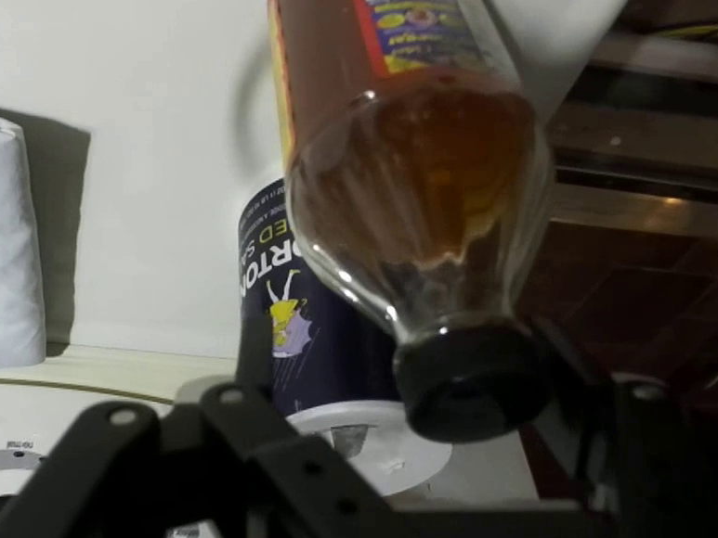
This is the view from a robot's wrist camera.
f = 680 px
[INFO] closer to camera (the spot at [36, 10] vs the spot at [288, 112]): The spot at [288, 112]
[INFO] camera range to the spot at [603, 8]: 29.3 centimeters
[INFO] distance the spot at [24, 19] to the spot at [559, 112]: 125.9 centimeters
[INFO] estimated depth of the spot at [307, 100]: 18.3 centimeters
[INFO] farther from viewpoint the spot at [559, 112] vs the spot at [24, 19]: The spot at [559, 112]
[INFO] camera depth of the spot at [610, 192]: 152.2 centimeters
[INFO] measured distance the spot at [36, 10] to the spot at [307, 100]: 14.2 centimeters
